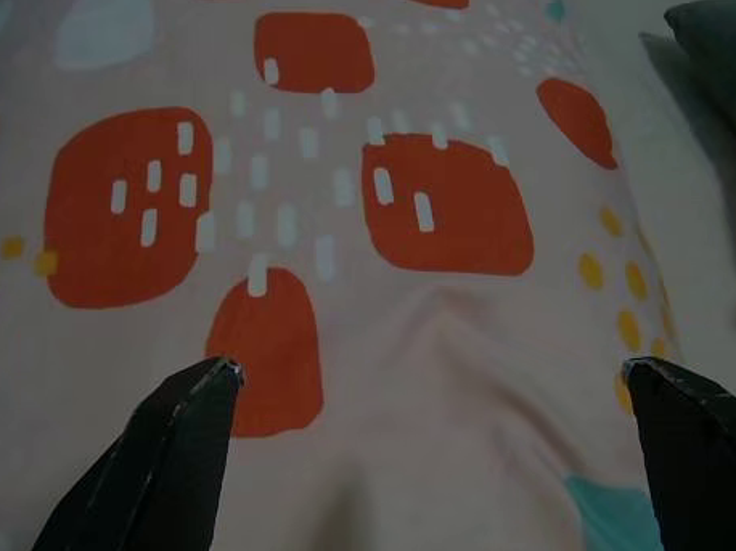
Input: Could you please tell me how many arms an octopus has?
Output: An octopus has eight arms.
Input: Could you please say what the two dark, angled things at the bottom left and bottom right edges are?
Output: The gripper's fingers
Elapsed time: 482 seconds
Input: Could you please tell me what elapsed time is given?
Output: 482 seconds
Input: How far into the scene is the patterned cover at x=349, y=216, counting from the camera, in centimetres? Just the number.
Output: 24.1
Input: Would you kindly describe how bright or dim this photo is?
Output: The photo is quite dim, as though taken in low light.
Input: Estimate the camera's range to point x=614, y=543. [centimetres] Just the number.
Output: 21.5
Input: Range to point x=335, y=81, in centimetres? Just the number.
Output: 28.5
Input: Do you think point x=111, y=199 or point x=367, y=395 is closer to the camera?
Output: point x=367, y=395
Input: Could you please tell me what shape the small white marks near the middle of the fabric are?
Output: They are short, narrow bars with rounded corners.
